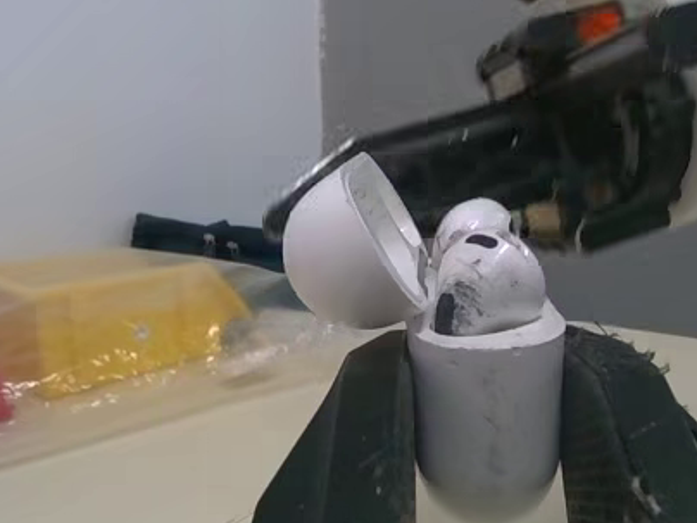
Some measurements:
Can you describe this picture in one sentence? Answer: Dark gripper fingers hold an open white earbud case with earbuds inside, while another black robotic gripper reaches in by its lid above a pale table.
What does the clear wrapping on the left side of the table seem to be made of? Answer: It seems to be made of thin, clear plastic.
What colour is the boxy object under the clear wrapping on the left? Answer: Yellow
Tell me the distance from the viewpoint to the point at (230,268). Give it in centimeters. Use a full sentence. Answer: The point at (230,268) appears at a camera distance of 59.7 cm.
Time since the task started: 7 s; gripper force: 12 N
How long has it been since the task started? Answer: It has been 7 s since the task started.
